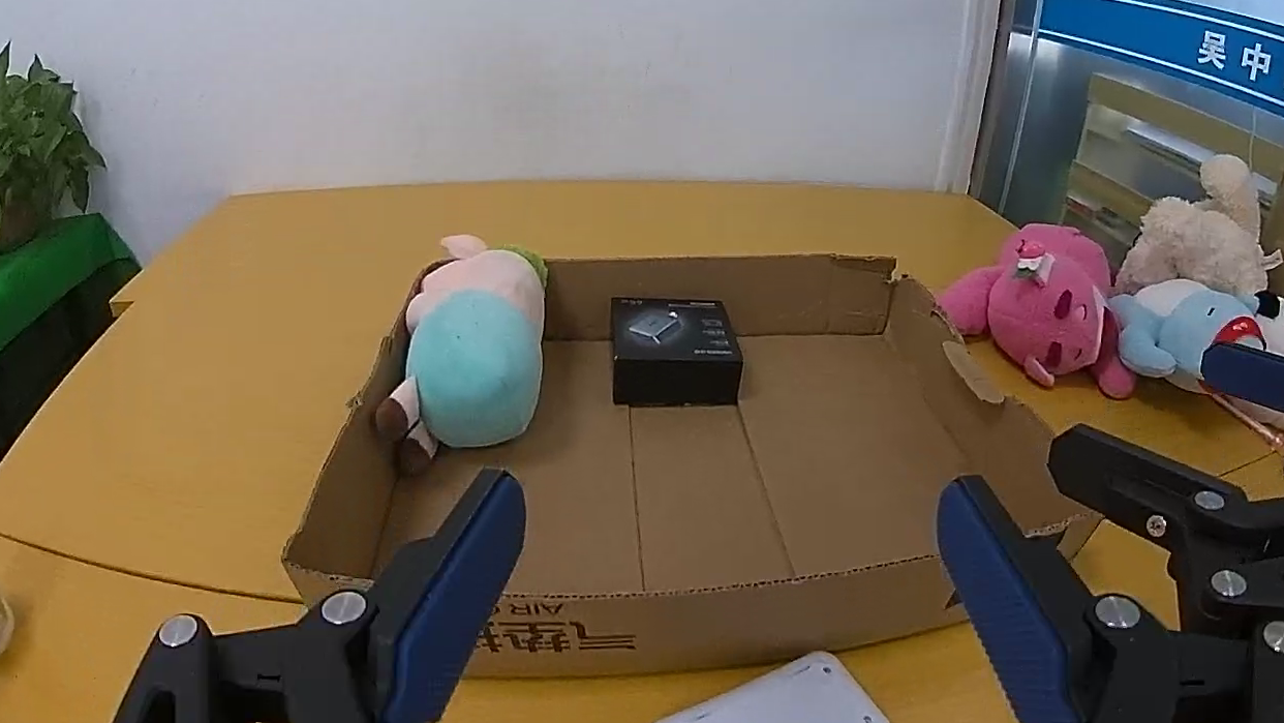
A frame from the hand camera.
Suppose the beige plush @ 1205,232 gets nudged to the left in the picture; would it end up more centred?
yes

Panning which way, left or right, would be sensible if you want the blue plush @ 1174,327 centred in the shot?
right

